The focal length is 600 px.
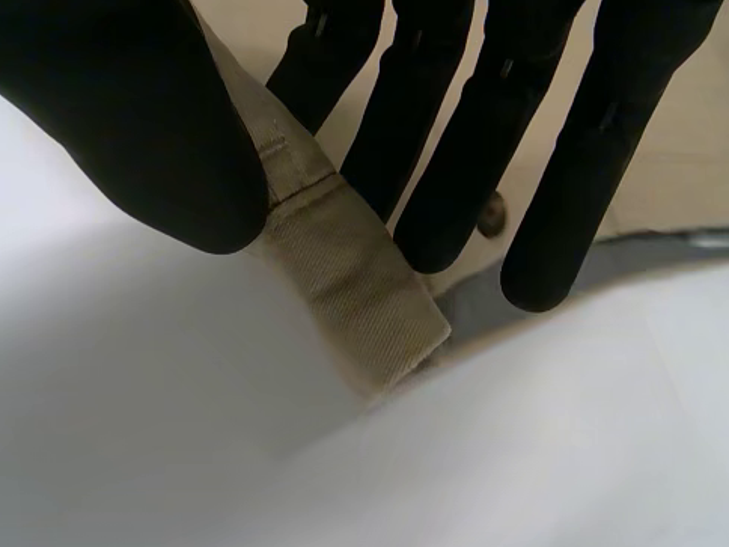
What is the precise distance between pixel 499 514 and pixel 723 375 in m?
0.14

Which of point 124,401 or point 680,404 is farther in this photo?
point 680,404

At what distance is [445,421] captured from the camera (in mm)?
203

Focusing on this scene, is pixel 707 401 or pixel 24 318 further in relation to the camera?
pixel 707 401

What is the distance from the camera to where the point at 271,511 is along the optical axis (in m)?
0.17

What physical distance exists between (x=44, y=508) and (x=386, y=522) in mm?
99

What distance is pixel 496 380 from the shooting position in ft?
0.71

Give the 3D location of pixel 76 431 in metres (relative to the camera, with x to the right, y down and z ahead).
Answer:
(-0.079, 0.043, 0.158)

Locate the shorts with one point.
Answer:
[348,271]

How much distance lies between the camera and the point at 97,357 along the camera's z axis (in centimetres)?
16.3

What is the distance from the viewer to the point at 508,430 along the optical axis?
0.21 metres

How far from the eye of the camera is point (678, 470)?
0.24 meters

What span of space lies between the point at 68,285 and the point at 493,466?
0.489 ft

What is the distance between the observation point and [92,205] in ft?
0.56

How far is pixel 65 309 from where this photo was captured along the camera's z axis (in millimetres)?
163

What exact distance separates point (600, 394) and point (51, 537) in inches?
7.73

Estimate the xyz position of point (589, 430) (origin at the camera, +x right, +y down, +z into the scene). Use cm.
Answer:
(8.7, 6.1, 22.9)
